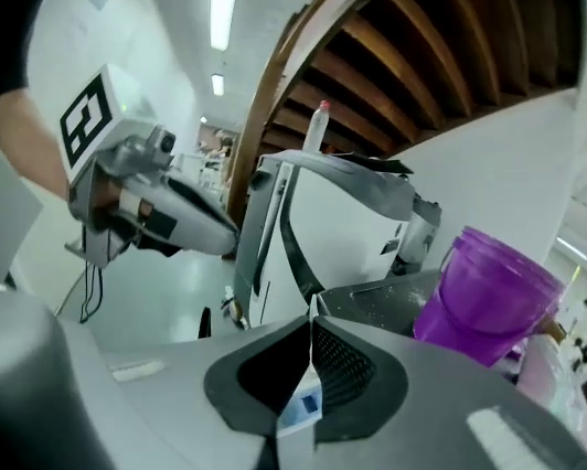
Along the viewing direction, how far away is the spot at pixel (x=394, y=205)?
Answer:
The depth is 42.7 cm.
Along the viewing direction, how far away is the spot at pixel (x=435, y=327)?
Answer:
The depth is 14.8 cm.
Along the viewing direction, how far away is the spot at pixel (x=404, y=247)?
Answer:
The depth is 88.0 cm.
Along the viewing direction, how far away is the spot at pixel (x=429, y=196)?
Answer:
The depth is 113.2 cm.
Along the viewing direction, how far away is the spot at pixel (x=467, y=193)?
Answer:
The depth is 86.3 cm.
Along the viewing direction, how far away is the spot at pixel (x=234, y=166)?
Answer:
The depth is 127.9 cm.
